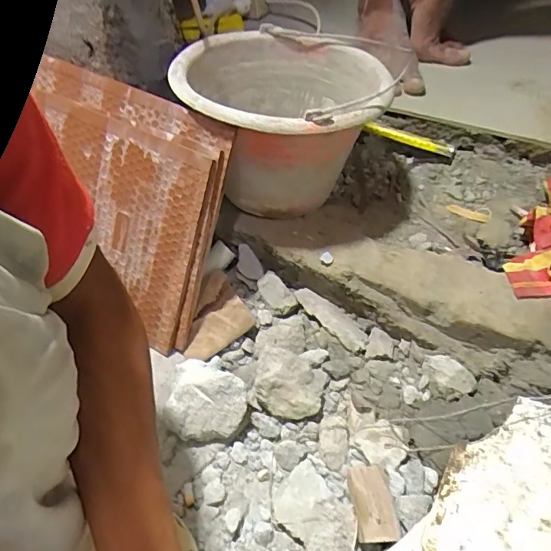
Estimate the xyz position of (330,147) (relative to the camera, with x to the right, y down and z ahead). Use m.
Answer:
(0.059, -0.137, 0.512)

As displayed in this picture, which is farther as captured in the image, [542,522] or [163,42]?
[163,42]

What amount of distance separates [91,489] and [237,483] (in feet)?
0.67

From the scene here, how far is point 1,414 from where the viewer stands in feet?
0.52

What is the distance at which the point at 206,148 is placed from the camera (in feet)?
1.68

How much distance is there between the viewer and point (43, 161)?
0.27 meters

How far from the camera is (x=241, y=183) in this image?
58.0cm

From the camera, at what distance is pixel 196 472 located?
0.52m

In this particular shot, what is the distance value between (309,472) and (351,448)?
0.05m

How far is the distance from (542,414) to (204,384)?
1.131 feet

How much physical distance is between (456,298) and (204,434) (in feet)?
1.06

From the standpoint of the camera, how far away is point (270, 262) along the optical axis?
637 mm

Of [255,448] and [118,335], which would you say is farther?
[255,448]

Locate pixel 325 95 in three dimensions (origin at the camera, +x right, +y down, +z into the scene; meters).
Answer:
(0.070, -0.252, 0.667)

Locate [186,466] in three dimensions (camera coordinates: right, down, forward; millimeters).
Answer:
(-98, 210, 525)

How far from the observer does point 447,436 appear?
1.622 feet

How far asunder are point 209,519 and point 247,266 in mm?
306

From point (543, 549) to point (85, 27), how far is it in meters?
0.67

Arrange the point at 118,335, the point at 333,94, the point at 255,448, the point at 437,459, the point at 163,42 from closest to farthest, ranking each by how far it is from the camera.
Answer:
the point at 118,335 → the point at 437,459 → the point at 255,448 → the point at 163,42 → the point at 333,94

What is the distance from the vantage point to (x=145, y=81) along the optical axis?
578 millimetres

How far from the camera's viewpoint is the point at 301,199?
606 millimetres

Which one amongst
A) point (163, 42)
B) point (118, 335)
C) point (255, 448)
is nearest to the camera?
point (118, 335)

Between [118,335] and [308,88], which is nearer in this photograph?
[118,335]
